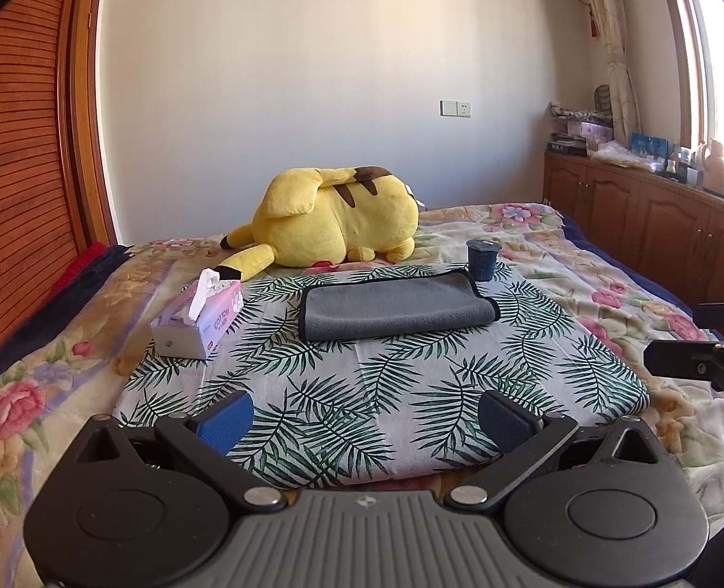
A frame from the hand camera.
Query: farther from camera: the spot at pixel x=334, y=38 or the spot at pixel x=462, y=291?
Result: Between the spot at pixel x=334, y=38 and the spot at pixel x=462, y=291, the one lying at greater depth is the spot at pixel x=334, y=38.
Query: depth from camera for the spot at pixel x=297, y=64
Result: The spot at pixel x=297, y=64 appears at a camera distance of 146 cm.
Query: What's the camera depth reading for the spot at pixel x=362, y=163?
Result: The camera's distance to the spot at pixel x=362, y=163 comes out to 173 cm.
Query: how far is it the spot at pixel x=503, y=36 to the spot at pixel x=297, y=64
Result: A string stretched from the spot at pixel x=503, y=36 to the spot at pixel x=297, y=64 would measure 115 cm.
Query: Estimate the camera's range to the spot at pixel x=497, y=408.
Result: The spot at pixel x=497, y=408 has a depth from the camera of 11 cm.
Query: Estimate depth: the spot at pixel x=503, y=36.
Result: As far as I can tell, the spot at pixel x=503, y=36 is 145 cm from the camera.
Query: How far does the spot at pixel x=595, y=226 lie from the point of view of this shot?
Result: From where the picture was taken, the spot at pixel x=595, y=226 is about 146 cm away.
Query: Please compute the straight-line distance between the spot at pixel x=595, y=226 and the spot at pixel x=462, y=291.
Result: The spot at pixel x=595, y=226 and the spot at pixel x=462, y=291 are 137 cm apart.
